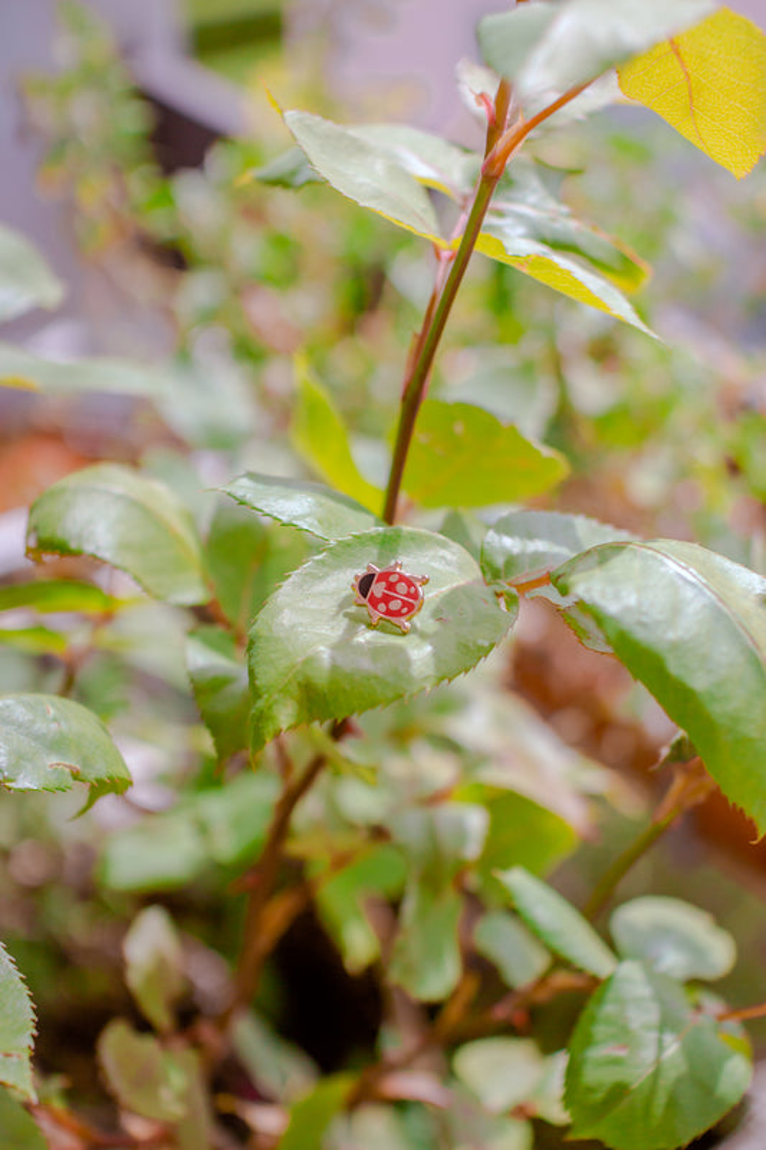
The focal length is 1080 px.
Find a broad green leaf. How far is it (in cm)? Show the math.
Location: (358, 654)
Edges: (252, 683), (482, 582)
Apparent span = sqrt((482 - 252)**2 + (683 - 582)**2) = 251 px
Real span ~ 4.0 cm
Depth = focal length * real span / apparent span = 1080 * 4.0 / 251 = 17.2 cm
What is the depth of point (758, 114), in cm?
18.8
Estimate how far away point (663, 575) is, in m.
0.171
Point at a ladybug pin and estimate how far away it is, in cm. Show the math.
Location: (390, 594)
Edges: (354, 580), (421, 605)
Apparent span = sqrt((421 - 354)**2 + (605 - 580)**2) = 72 px
Real span ~ 1.2 cm
Depth = focal length * real span / apparent span = 1080 * 1.2 / 72 = 18.0 cm
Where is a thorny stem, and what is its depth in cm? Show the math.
Location: (456, 275)
Edges: (383, 516), (508, 85)
Apparent span = sqrt((508 - 383)**2 + (516 - 85)**2) = 449 px
Real span ~ 8.2 cm
Depth = focal length * real span / apparent span = 1080 * 8.2 / 449 = 19.7 cm
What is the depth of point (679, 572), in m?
0.171
